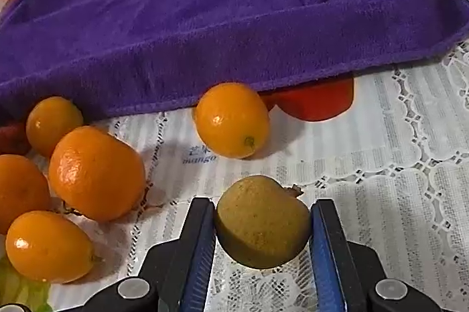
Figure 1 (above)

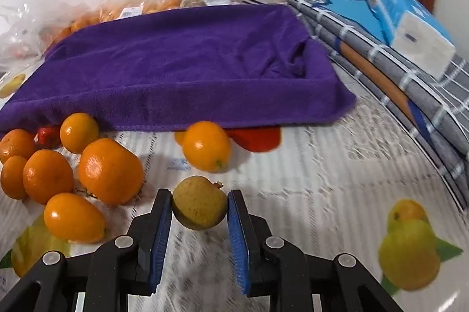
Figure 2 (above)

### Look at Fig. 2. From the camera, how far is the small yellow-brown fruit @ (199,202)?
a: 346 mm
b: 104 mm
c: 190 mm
b

